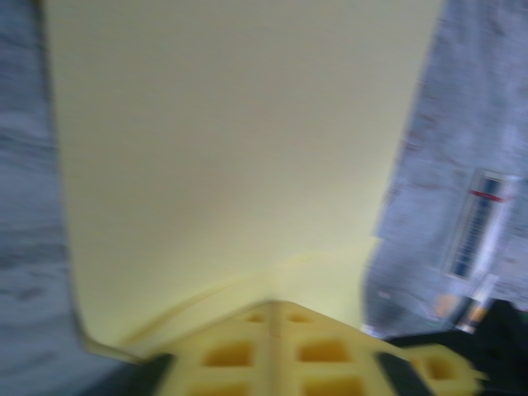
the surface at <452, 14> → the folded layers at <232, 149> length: 0.12 m
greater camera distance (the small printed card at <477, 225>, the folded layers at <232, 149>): the small printed card
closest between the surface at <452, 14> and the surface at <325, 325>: the surface at <325, 325>
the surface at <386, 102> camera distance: 0.11 m
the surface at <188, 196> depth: 0.06 m
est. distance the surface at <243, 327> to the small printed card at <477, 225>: 0.24 m
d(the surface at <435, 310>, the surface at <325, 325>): 0.26 m
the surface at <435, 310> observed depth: 0.28 m
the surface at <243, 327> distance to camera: 0.07 m
